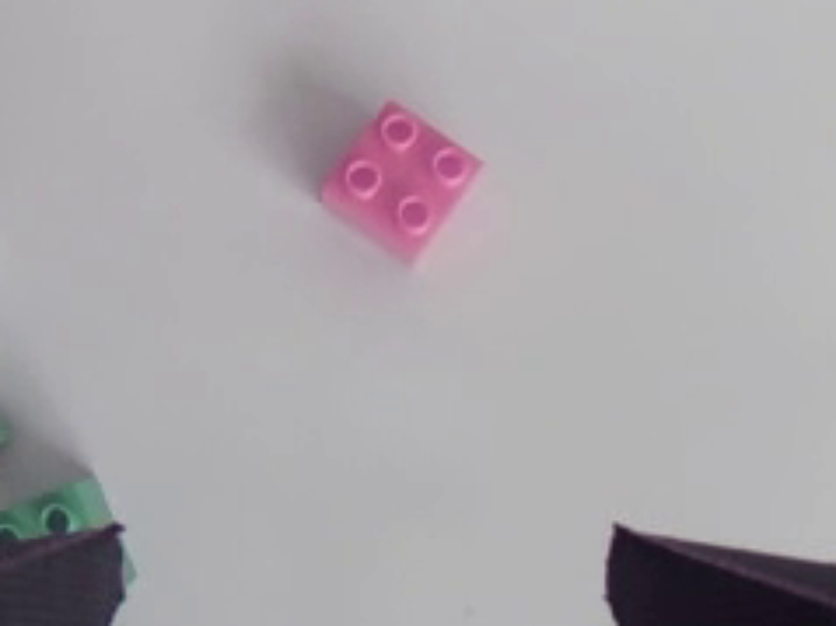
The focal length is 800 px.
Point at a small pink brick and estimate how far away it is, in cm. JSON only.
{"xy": [393, 190], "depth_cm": 20.1}
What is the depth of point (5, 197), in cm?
21.5
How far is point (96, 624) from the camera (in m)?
0.104
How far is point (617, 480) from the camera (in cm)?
21.9
